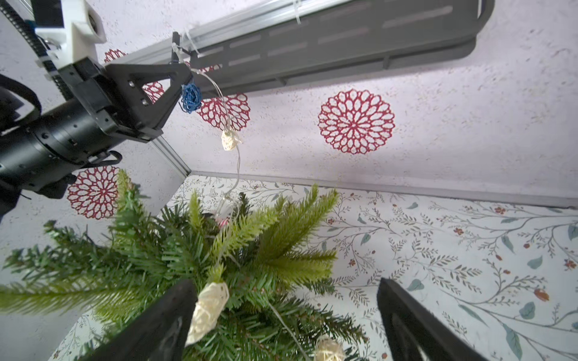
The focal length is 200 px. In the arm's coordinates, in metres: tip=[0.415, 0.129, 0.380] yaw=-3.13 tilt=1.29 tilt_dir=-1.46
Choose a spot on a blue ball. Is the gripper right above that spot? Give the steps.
Blue ball: pixel (190, 96)
Where the gripper would land: (339, 349)
Error right in the picture: about -0.110 m
Error up in the picture: about 0.200 m
Picture right, in the arm's axes = (cos(yaw), sin(yaw)) = (cos(-3.13), sin(-3.13)) = (-1.000, -0.012)
Picture up, in the arm's axes = (-sin(yaw), cos(yaw)) = (0.012, -1.000)
Move = error right * picture right + error up * picture up = -0.110 * (-1.000, -0.012) + 0.200 * (0.012, -1.000) = (0.112, -0.199) m
New position = tip + move = (0.415, 0.129) + (0.112, -0.199) = (0.527, -0.070) m
Length of the move = sqrt(0.112^2 + (-0.199)^2) = 0.228 m
Lined up (within 0.02 m)? 0.228 >= 0.02, so no
